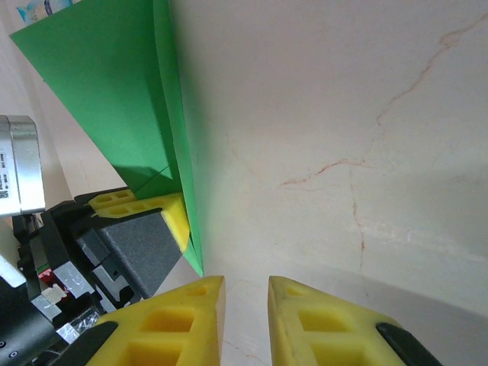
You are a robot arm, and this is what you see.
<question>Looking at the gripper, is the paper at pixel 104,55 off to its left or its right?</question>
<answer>Left</answer>
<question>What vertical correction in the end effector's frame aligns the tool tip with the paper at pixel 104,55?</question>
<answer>Up: 2.5 in</answer>
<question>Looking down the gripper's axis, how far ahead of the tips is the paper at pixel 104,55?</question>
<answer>About 3.8 in</answer>
